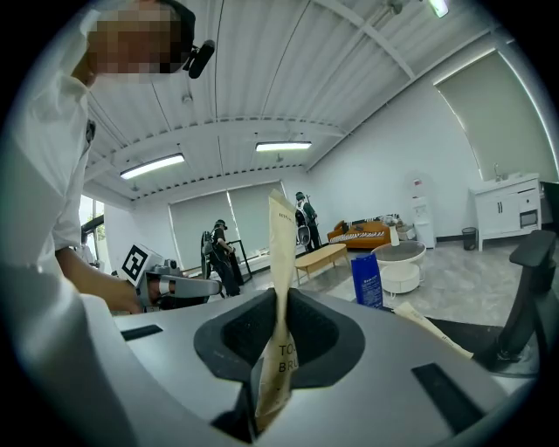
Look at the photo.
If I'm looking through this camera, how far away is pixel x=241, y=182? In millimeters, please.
3754
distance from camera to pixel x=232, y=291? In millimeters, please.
2239
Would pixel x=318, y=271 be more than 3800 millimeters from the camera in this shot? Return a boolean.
false
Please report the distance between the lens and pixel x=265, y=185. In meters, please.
4.116
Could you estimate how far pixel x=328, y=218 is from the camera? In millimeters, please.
4236
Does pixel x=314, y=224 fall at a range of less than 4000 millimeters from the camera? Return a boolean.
true
